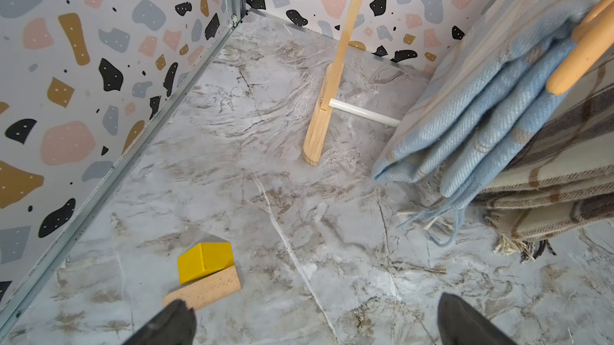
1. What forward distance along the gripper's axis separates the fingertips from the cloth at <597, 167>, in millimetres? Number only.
147
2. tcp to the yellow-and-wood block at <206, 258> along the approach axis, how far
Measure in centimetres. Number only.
14
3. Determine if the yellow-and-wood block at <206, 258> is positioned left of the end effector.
yes
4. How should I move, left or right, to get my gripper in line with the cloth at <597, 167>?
right
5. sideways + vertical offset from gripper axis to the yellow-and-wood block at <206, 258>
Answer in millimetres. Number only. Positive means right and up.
-117, -116
